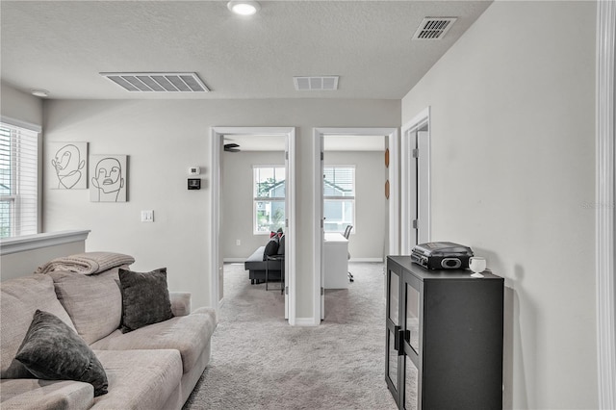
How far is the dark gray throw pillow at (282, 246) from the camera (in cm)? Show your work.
Edge pixels: (283, 234), (281, 255)
Physical span: about 33.9 cm
Span in pixels = sqrt((283 - 281)^2 + (255 - 234)^2) = 21 px
Focal length: about 360 px
Distance from the camera = focal length * physical span / span in pixels = 360 * 33.9 / 21 = 581.1 cm
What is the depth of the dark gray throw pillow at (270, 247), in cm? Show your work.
Edge pixels: (270, 239), (266, 260)
Physical span: about 33.7 cm
Span in pixels = sqrt((270 - 266)^2 + (260 - 239)^2) = 21 px
Distance from the camera = focal length * physical span / span in pixels = 360 * 33.7 / 21 = 577.7 cm
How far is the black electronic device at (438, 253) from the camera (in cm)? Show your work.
Edge pixels: (410, 254), (474, 255)
Physical span: about 37.7 cm
Span in pixels = sqrt((474 - 410)^2 + (255 - 254)^2) = 64 px
Distance from the camera = focal length * physical span / span in pixels = 360 * 37.7 / 64 = 212.1 cm
